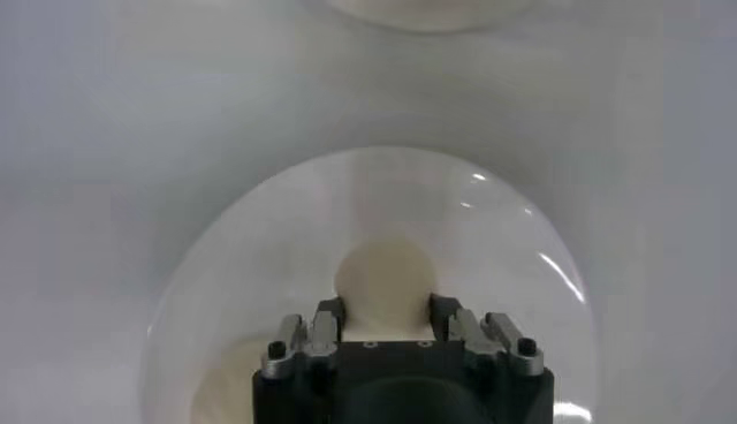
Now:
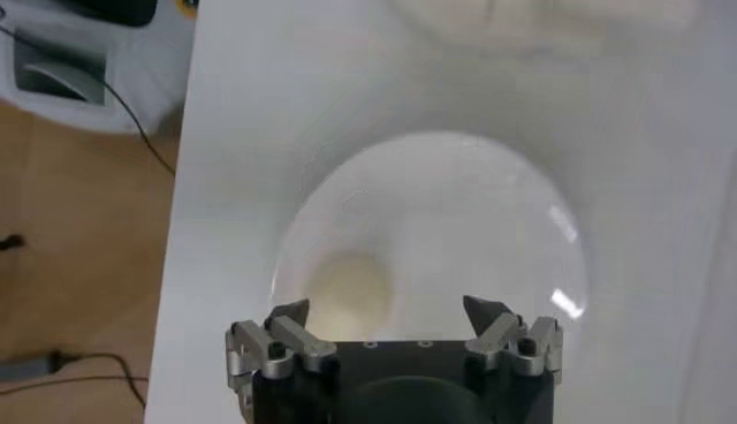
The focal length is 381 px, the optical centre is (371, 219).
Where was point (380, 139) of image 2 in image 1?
[287, 167]
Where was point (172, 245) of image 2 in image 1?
out of view
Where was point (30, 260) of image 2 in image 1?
out of view
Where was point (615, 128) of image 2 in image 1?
[612, 114]
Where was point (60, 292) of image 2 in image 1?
out of view
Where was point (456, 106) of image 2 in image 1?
[391, 108]
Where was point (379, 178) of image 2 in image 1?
[288, 223]
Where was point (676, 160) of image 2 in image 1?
[697, 147]
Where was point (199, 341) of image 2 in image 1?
out of view
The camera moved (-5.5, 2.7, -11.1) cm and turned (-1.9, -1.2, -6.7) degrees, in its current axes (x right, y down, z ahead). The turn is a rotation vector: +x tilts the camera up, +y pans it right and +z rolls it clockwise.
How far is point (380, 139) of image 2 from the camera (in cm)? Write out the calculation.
In image 1: (287, 167)
Lens distortion: small
Without the rotation = (287, 167) rotated by (1.9, 1.2, 6.7) degrees = (302, 145)
Disparity in x = 302 - 380 = -78 px
Pixels from centre = 302 - 371 = -69 px
Depth = (focal length * move right - pixels from centre * move ahead) / disparity = (381 * (-5.5) - (-69) * (-11.1)) / (-78) = (-2095.5 - 765.9) / (-78) = -2861.4 / (-78) = 36.7 cm
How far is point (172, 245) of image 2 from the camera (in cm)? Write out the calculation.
In image 1: out of view, so can't triangulate
Estimated depth ≈ 34.7 cm
